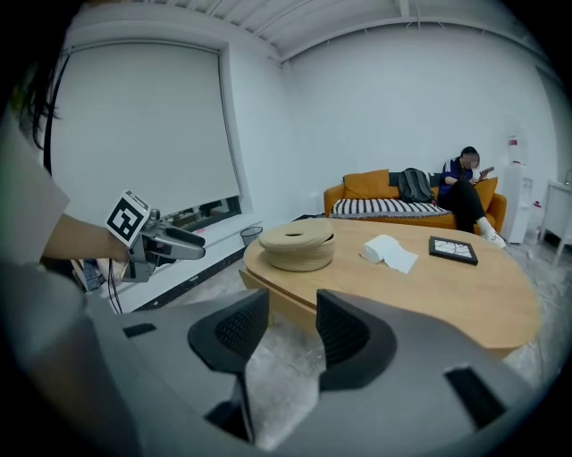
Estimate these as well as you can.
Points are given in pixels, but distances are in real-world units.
point x=307, y=162–point x=388, y=303 distance: 2.00 m.
point x=350, y=143–point x=192, y=225 distance: 2.04 m.
point x=281, y=177–point x=269, y=220 distance: 0.59 m.
front-most of point x=269, y=220, point x=388, y=303: Point x=388, y=303.
